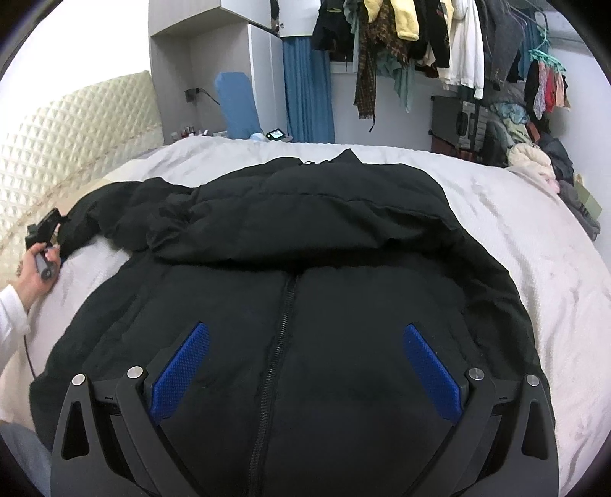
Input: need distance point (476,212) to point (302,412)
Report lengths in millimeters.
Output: My estimate is 524 mm.
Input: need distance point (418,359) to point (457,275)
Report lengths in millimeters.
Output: My estimate is 208 mm.
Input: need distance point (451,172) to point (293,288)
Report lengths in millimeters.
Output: My estimate is 642 mm.
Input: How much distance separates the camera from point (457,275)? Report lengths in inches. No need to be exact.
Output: Its depth is about 10 in.
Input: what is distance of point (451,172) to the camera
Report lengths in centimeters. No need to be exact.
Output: Close to 58 cm.
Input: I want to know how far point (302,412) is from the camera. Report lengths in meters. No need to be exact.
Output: Depth: 0.13 m.
